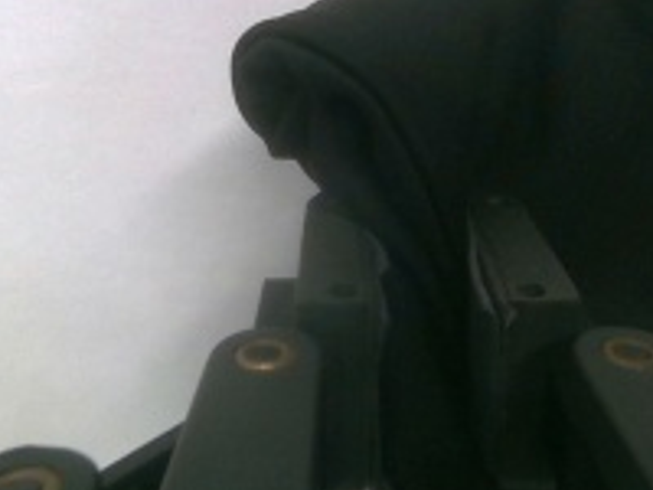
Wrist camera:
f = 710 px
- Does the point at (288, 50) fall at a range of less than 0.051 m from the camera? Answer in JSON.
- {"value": false}
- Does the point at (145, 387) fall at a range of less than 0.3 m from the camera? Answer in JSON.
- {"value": true}
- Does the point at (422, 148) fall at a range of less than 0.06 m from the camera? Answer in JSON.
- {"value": false}
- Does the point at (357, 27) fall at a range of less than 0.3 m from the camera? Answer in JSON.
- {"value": true}
